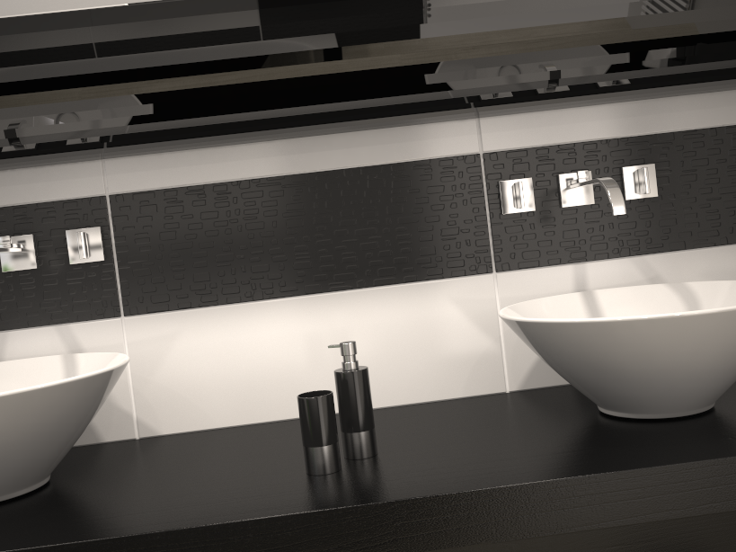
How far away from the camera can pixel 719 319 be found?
1286mm

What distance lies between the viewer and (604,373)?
141 cm

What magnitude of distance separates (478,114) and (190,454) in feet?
3.16

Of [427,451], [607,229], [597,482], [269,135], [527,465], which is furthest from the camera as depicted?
[607,229]

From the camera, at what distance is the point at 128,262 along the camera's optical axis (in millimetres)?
1793

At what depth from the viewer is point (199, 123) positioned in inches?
64.8

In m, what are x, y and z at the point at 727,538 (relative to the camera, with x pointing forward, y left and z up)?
(1.71, -0.76, -0.56)

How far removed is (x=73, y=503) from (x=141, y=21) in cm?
90

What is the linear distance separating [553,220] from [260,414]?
0.81 meters

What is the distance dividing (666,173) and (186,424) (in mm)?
1253

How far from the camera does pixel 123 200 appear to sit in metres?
1.79

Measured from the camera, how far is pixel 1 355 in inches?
70.2

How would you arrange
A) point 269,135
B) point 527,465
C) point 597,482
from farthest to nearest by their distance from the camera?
point 269,135, point 527,465, point 597,482

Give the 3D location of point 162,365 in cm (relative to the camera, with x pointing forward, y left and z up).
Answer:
(181, 47, -20)

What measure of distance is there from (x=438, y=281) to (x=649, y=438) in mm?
632

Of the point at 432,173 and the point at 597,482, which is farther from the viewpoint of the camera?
the point at 432,173

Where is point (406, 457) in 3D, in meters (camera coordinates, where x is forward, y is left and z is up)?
(1.41, -0.07, -0.32)

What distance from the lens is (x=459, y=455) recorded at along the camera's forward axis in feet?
4.54

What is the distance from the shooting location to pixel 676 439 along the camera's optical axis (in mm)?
1336

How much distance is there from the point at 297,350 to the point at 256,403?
15 centimetres

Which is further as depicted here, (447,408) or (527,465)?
(447,408)

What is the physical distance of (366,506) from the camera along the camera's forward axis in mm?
1181

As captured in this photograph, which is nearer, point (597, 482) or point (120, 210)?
point (597, 482)
